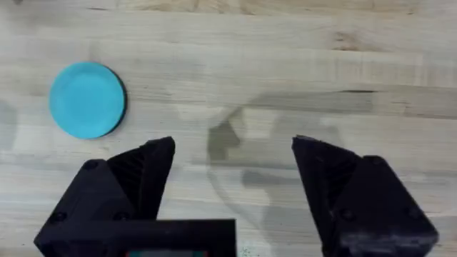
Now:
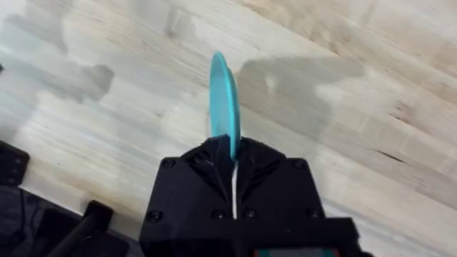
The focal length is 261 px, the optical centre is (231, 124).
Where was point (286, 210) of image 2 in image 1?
on the gripper
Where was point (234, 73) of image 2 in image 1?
[162, 75]
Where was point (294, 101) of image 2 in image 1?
[232, 76]
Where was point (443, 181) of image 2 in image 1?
[428, 94]
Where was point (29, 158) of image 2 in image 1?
out of view
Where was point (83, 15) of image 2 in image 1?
[2, 82]
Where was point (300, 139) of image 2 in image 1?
[256, 113]
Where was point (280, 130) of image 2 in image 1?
[232, 113]
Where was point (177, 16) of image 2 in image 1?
[88, 45]
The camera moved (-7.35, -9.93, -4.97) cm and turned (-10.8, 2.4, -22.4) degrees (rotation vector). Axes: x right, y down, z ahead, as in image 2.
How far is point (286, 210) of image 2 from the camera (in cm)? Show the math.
Match in image 1: it moves with the camera, so can't triangulate
Depth by eye ≈ 11.8 cm
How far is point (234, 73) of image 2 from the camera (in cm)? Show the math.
Match in image 1: (162, 75)
Lens distortion: small
With the camera's turn undone = (162, 75) rotated by (10.8, -2.4, 22.4) degrees = (181, -5)
Disparity in y = -5 − 73 = -78 px
Pixels from centre = -5 − 124 = -129 px
Depth = (focal length × move down − pixels from centre × move ahead) / disparity = (261 × (-9.93) − (-129) × (-4.97)) / (-78) = (-2591.73 − 641.13) / (-78) = -3232.86 / (-78) = 41.4 cm
